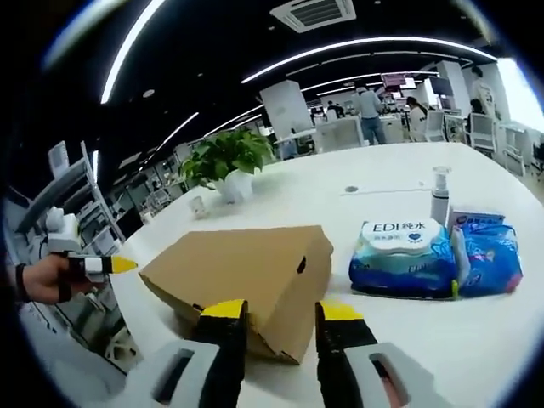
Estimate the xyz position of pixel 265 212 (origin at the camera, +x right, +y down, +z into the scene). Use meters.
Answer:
(-0.047, -0.021, 0.546)

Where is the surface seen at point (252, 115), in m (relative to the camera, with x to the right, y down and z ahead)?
(-0.949, -3.375, 5.093)

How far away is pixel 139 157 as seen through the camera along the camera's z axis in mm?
4226

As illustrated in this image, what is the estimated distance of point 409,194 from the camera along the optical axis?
360 mm

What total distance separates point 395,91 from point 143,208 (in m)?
6.932

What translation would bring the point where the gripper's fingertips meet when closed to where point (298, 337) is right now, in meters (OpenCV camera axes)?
(0.007, 0.066, 0.026)

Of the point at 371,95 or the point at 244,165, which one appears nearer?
the point at 244,165

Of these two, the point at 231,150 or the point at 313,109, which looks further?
the point at 313,109

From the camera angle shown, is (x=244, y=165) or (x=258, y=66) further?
(x=258, y=66)

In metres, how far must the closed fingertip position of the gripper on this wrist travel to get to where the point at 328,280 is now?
0.131

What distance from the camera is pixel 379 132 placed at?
224.9cm

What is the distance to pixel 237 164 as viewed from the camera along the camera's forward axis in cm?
60.4

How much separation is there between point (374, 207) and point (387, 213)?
41 millimetres

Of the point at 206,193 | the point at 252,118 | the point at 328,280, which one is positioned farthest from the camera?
the point at 252,118

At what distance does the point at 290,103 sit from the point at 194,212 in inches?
206.61

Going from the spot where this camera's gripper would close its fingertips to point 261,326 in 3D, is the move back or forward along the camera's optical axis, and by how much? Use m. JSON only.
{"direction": "back", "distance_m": 0.019}

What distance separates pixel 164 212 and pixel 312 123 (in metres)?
5.025

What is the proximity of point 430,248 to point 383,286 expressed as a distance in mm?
76

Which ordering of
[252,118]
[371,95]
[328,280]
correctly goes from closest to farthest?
1. [328,280]
2. [371,95]
3. [252,118]

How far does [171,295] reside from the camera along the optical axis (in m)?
0.161

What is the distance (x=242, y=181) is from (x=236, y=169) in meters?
0.063

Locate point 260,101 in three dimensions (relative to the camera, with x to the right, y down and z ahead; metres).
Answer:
(-0.665, -3.771, 4.857)

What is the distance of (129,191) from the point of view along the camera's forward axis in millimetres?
4177

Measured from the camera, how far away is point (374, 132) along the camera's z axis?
228.6 centimetres

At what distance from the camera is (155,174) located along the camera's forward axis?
4.886 m

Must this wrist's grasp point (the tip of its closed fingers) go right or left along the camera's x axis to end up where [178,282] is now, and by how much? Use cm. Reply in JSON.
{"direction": "left", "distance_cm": 13.2}

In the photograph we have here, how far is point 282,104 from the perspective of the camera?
4.640 m
